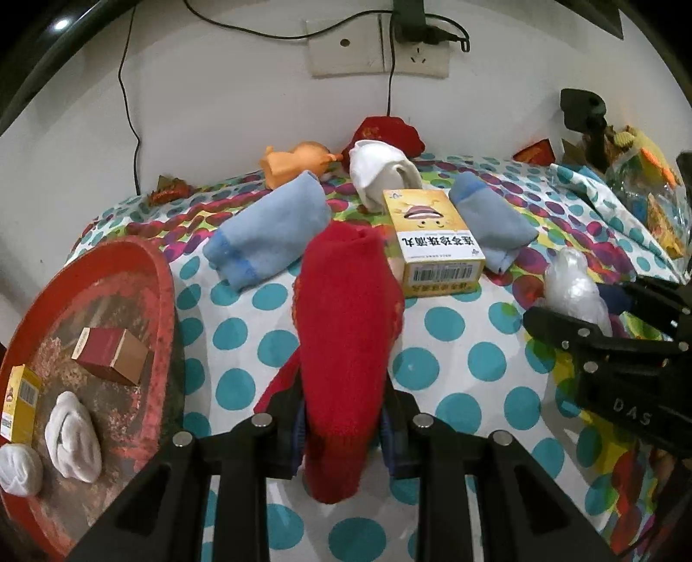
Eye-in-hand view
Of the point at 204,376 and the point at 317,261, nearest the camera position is the point at 317,261.
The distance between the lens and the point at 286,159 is 23.4 cm.
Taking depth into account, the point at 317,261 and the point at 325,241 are 0.9 cm apart.
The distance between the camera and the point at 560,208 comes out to 22.2 cm.
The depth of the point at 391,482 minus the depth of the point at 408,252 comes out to -4.8 cm.
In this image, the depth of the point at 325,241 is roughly 9.7 cm.
